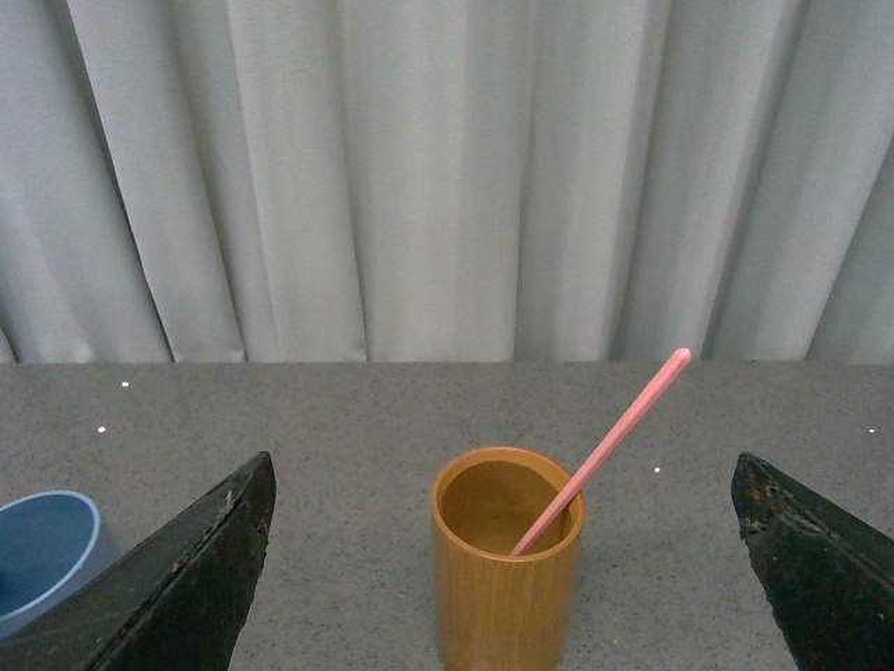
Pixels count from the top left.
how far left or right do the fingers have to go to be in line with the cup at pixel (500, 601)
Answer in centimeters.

Looks like 1.9 centimetres right.

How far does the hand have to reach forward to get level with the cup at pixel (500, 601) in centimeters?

10.3 centimetres from the fingertips.

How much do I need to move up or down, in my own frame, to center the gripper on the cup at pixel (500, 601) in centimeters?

Should be 18.7 centimetres down.

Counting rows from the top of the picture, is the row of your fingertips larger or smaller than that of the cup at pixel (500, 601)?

The row number is smaller for the fingertips.

